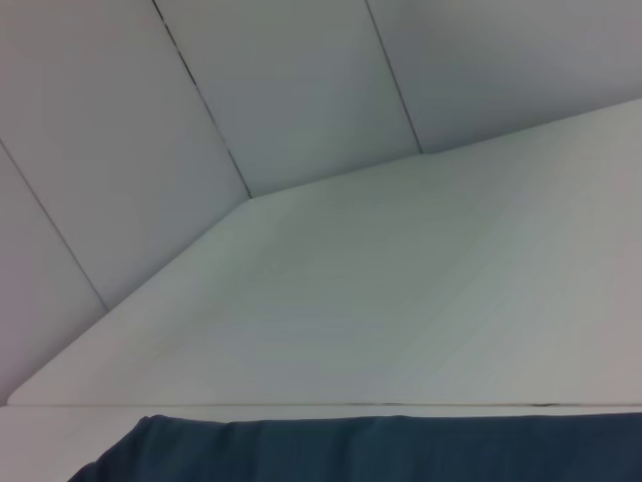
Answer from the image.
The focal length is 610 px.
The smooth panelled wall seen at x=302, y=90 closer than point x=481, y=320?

no

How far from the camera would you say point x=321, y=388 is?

51.6 cm

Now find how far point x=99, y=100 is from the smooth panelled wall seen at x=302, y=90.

34.1 cm

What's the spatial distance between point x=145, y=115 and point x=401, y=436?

86.1 cm

